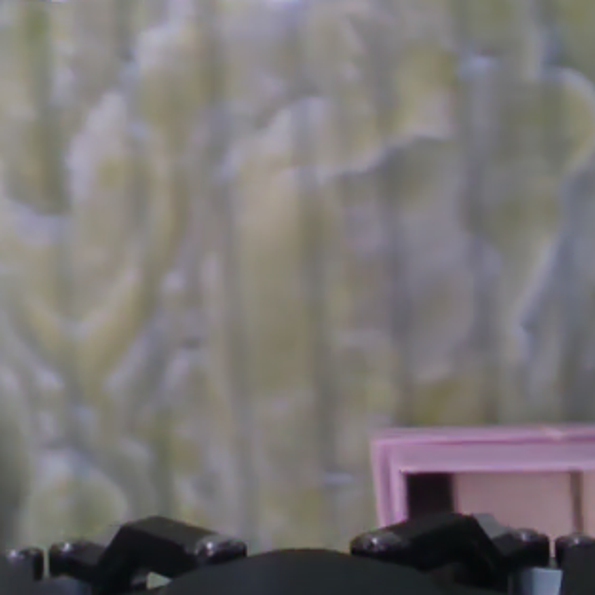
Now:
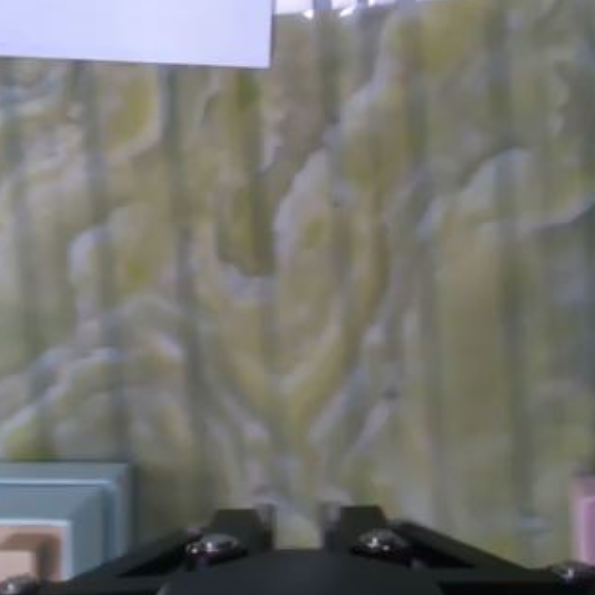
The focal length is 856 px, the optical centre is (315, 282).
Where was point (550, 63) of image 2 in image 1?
[343, 13]
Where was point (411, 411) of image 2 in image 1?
[207, 358]
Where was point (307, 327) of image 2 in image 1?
[100, 271]
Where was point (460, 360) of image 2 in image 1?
[259, 307]
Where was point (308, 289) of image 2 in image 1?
[103, 231]
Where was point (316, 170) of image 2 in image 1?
[111, 108]
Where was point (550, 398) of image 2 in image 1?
[348, 347]
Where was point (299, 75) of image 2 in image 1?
[92, 9]
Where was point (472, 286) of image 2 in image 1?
[271, 232]
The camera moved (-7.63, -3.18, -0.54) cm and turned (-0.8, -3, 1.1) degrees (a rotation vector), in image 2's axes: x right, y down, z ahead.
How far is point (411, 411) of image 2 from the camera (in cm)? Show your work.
In image 1: (207, 358)
Lens distortion: small
With the camera's turn undone = (207, 358) rotated by (0.8, 3, -1.1) degrees = (254, 347)
Shift in x = 254 - 411 = -157 px
Pixels from centre = 254 - 315 = -61 px
Depth = (focal length × move right - pixels from centre × move ahead) / shift = (856 × (-7.63) - (-61) × (-0.54)) / (-157) = (-6531.28 - 32.94) / (-157) = -6564.22 / (-157) = 41.8 cm
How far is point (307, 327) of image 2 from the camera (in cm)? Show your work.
In image 1: (100, 271)
Lens distortion: small
With the camera's turn undone = (100, 271) rotated by (0.8, 3, -1.1) degrees = (147, 263)
Shift in x = 147 - 307 = -160 px
Pixels from centre = 147 - 315 = -168 px
Depth = (focal length × move right - pixels from centre × move ahead) / shift = (856 × (-7.63) - (-168) × (-0.54)) / (-160) = (-6531.28 - 90.72) / (-160) = -6622 / (-160) = 41.4 cm
